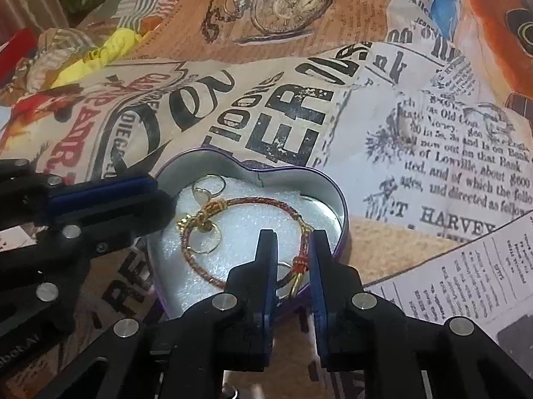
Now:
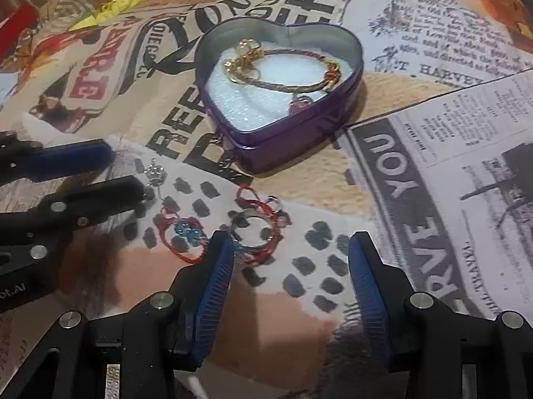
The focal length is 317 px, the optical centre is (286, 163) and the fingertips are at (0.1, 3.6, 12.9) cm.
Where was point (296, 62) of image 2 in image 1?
[266, 220]
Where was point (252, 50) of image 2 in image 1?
[211, 204]
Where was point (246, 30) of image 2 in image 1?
[211, 162]
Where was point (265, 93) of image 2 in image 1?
[221, 275]
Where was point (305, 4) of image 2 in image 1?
[290, 109]
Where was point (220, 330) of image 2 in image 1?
out of view
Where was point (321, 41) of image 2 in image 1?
[300, 183]
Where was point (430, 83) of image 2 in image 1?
[431, 238]
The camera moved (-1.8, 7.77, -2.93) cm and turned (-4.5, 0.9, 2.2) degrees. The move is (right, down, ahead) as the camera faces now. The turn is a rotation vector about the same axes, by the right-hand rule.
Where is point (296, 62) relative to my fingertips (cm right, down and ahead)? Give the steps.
In image 1: (266, 220)
Lens distortion: small
With the camera's turn undone = (266, 220) rotated by (4.5, -0.9, -2.2) degrees = (263, 195)
Shift in y = 195 − 62 = 133 px
Pixels from centre = 195 − 163 = 32 px
Depth = (focal length × move down − pixels from centre × move ahead) / shift = (317 × 7.77 − 32 × (-2.93)) / 133 = (2463.09 − (-93.76)) / 133 = 2556.85 / 133 = 19.2 cm
Right of the camera ≈ 0.7 cm
Down from the camera ≈ -6.4 cm
From the fingertips = (right, down, depth) − fingertips = (0.7, -6.4, 19.2) − (0.1, 3.6, 12.9) = (0.6, -10.0, 6.3) cm
Would closing now pinch that exact spot? no
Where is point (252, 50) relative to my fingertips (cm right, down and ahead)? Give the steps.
In image 1: (211, 204)
Lens distortion: small
With the camera's turn undone = (211, 204) rotated by (4.5, -0.9, -2.2) degrees = (207, 182)
Shift in y = 182 − 50 = 132 px
Pixels from centre = 182 − 163 = 19 px
Depth = (focal length × move down − pixels from centre × move ahead) / shift = (317 × 7.77 − 19 × (-2.93)) / 132 = (2463.09 − (-55.67)) / 132 = 2518.76 / 132 = 19.1 cm
Right of the camera ≈ -2.2 cm
Down from the camera ≈ -7.1 cm
From the fingertips = (right, down, depth) − fingertips = (-2.2, -7.1, 19.1) − (0.1, 3.6, 12.9) = (-2.3, -10.7, 6.2) cm
Would closing now pinch that exact spot? no
